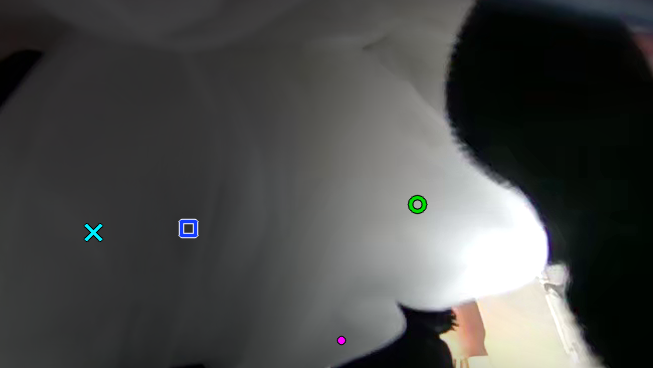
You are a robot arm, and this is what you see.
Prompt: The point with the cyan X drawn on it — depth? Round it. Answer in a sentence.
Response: The depth of the point with the cyan X drawn on it is 8 cm.

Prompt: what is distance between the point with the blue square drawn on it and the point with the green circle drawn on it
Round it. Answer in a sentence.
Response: Measured in 3D, the distance from the point with the blue square drawn on it to the point with the green circle drawn on it is 4 cm.

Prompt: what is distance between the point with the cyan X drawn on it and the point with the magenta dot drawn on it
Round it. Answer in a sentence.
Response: The distance separating the point with the cyan X drawn on it and the point with the magenta dot drawn on it is roughly 4 cm.

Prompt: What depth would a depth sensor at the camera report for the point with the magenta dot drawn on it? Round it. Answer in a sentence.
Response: The distance from the camera to the point with the magenta dot drawn on it is 9 cm.

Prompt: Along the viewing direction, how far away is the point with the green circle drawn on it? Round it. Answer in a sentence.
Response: In this image, the depth of the point with the green circle drawn on it is roughly 10 cm.

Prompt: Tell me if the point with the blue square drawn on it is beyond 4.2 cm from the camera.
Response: Yes.

